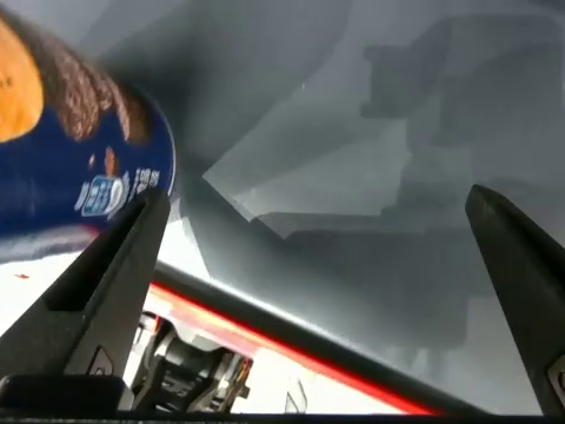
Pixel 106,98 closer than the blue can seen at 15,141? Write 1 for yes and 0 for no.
0
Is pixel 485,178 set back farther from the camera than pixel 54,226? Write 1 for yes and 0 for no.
1
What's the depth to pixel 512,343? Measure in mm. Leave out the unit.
135
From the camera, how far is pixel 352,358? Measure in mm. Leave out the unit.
139
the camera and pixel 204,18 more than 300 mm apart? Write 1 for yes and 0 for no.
0
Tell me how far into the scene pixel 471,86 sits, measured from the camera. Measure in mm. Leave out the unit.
137
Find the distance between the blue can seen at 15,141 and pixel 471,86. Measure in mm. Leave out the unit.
138
